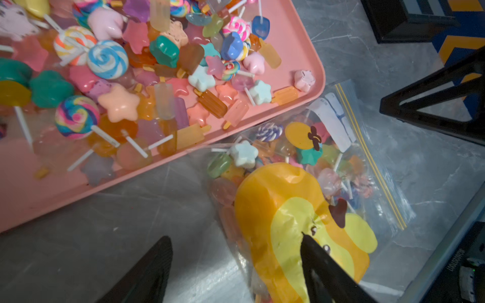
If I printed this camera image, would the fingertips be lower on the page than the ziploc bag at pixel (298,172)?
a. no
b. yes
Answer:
b
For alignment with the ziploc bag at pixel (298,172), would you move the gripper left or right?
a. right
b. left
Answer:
a
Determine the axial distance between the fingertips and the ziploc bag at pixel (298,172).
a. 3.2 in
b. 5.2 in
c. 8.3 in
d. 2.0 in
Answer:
d
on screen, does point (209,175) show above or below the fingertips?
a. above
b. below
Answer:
a
